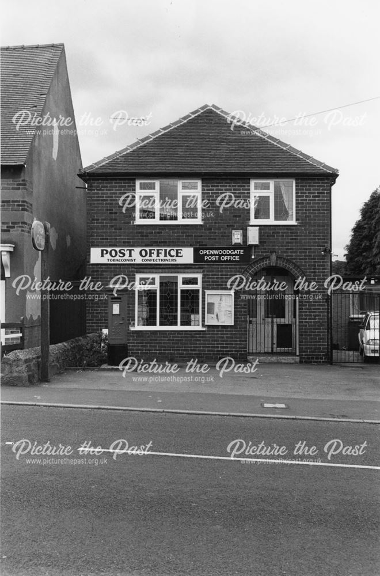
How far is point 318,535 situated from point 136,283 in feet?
43.7

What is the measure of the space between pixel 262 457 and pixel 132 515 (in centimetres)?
242

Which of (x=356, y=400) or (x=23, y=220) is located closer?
(x=356, y=400)

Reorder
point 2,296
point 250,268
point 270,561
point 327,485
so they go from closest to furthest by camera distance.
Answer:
point 270,561 → point 327,485 → point 2,296 → point 250,268

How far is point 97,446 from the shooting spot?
6.91 meters

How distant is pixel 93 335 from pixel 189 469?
1121cm

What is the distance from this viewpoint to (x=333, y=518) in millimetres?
4754

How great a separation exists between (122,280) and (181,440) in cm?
1031

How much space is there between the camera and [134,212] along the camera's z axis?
687 inches

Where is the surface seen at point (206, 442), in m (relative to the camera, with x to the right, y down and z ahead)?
(0.22, 2.05, 7.37)

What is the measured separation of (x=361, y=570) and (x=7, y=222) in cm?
1288

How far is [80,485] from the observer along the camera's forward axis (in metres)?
5.44

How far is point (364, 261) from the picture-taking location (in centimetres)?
5650

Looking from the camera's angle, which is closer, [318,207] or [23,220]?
[23,220]

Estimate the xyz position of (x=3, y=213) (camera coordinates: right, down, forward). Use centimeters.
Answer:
(-485, -193, 1447)

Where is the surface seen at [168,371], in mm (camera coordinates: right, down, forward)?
(-587, 2276, 15102)

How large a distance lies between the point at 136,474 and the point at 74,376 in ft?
26.0

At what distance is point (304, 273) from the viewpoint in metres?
17.1

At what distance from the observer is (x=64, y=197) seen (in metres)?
18.9

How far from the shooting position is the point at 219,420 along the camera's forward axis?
29.5 ft

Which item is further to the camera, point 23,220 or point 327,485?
point 23,220

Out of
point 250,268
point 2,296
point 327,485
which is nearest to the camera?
point 327,485

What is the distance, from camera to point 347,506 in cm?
504
